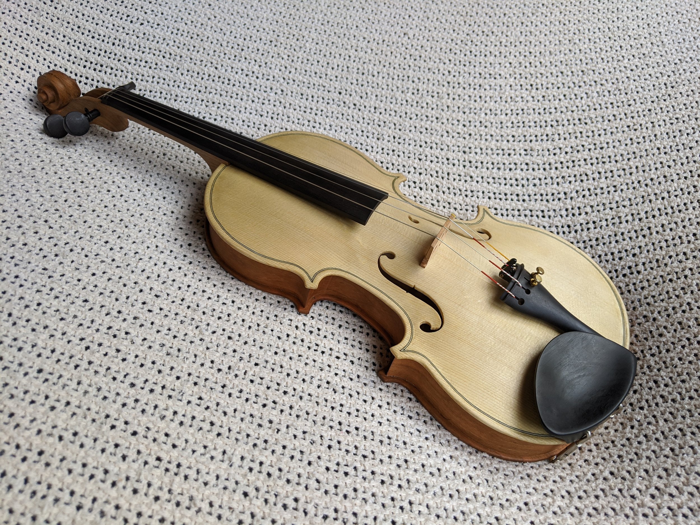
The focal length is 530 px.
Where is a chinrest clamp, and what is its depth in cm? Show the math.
Pixel: (572, 447)
Edges: (549, 462), (592, 433)
Apparent span = sqrt((592 - 549)**2 + (462 - 433)**2) = 52 px
Real span ~ 3.0 cm
Depth = focal length * real span / apparent span = 530 * 3.0 / 52 = 30.6 cm
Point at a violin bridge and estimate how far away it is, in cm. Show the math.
Pixel: (437, 240)
Edges: (421, 266), (454, 213)
Apparent span = sqrt((454 - 421)**2 + (266 - 213)**2) = 62 px
Real span ~ 4.0 cm
Depth = focal length * real span / apparent span = 530 * 4.0 / 62 = 34.2 cm
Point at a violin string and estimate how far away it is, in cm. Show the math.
Pixel: (146, 105)
Edges: (111, 91), (520, 283)
Apparent span = sqrt((520 - 111)**2 + (283 - 91)**2) = 452 px
Real span ~ 34.3 cm
Depth = focal length * real span / apparent span = 530 * 34.3 / 452 = 40.2 cm
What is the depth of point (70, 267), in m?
0.35
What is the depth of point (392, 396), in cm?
35.0
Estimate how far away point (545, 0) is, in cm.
51.7
